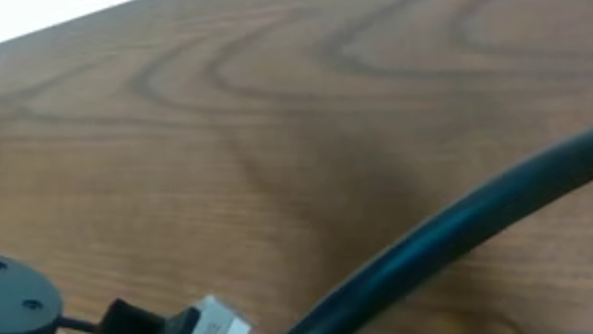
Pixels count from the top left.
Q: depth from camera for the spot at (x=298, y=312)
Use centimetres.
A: Around 44.2 centimetres
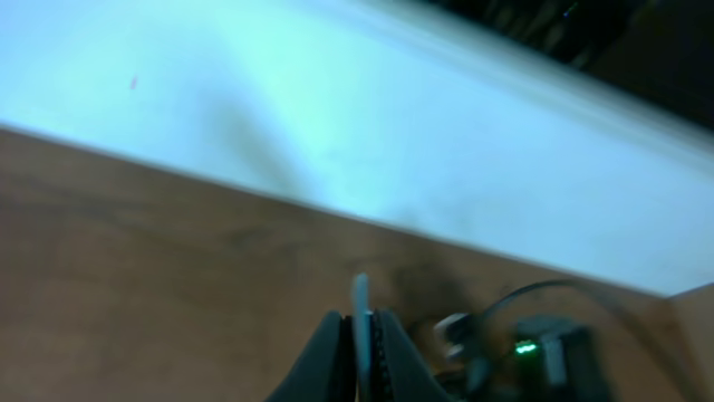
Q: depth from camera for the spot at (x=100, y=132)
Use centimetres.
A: Around 55.0 centimetres
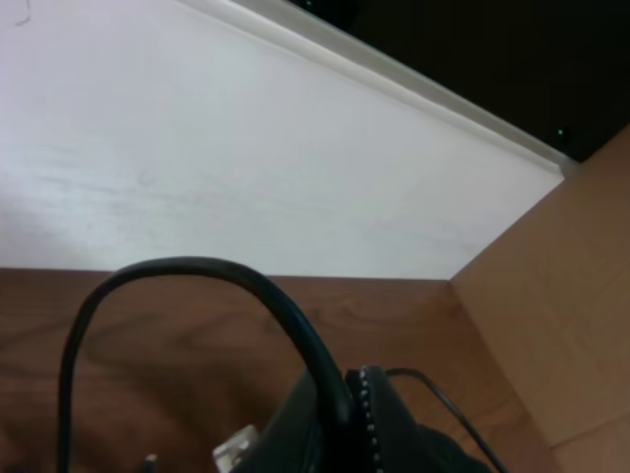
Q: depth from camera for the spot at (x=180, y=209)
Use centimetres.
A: Around 52.3 centimetres
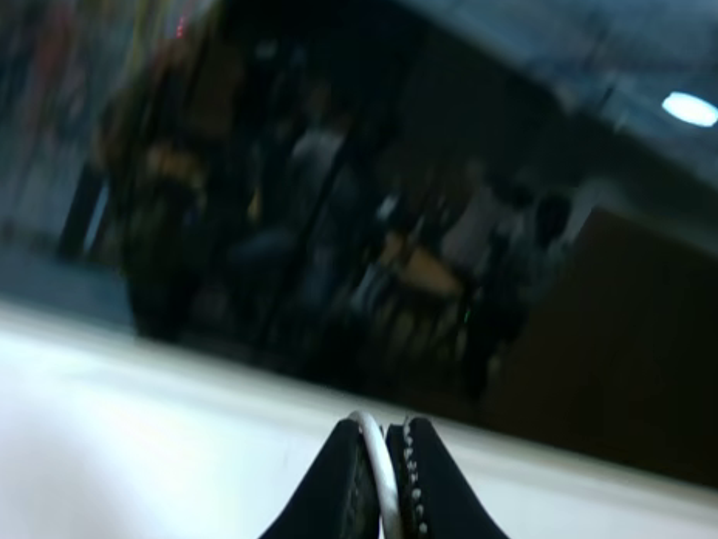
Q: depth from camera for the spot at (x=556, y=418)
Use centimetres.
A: Around 81.5 centimetres
